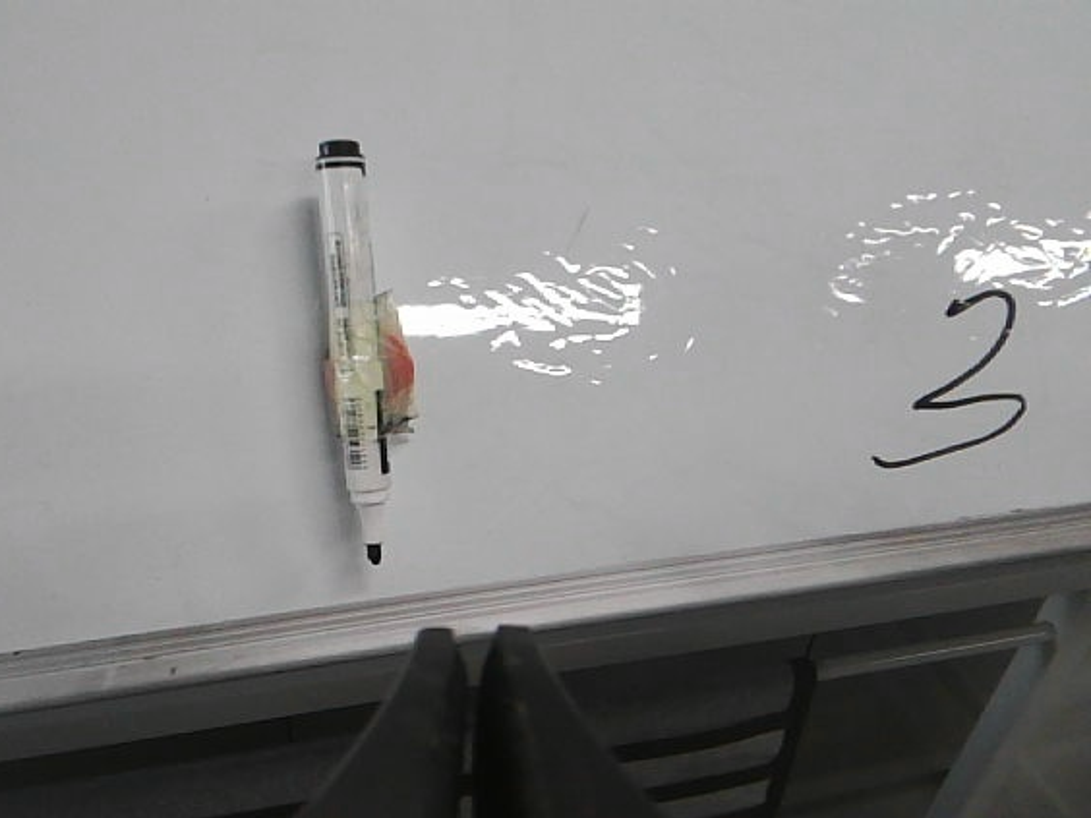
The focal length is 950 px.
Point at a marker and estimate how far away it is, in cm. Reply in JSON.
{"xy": [358, 378], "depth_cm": 30.2}
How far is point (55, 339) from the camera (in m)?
0.31
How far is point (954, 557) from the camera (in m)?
0.38
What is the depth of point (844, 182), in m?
0.36
